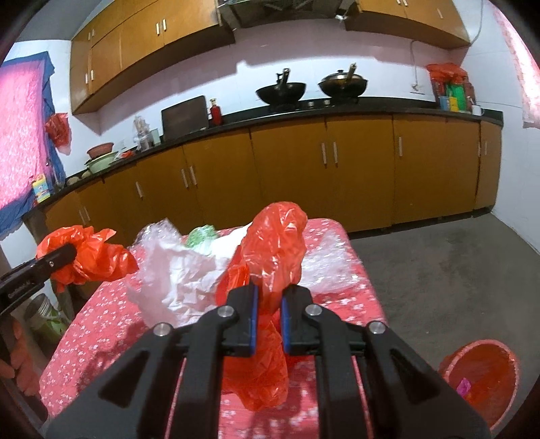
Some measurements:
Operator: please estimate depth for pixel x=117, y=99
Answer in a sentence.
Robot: Pixel x=117, y=99 appears at a camera distance of 1.401 meters.
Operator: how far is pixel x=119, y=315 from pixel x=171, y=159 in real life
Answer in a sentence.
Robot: Pixel x=171, y=159 and pixel x=119, y=315 sit about 0.995 meters from each other.
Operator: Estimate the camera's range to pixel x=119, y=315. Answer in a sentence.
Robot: Pixel x=119, y=315 sits 0.275 meters from the camera.
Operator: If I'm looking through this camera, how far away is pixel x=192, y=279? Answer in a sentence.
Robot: In camera coordinates, pixel x=192, y=279 has a depth of 0.263 meters.
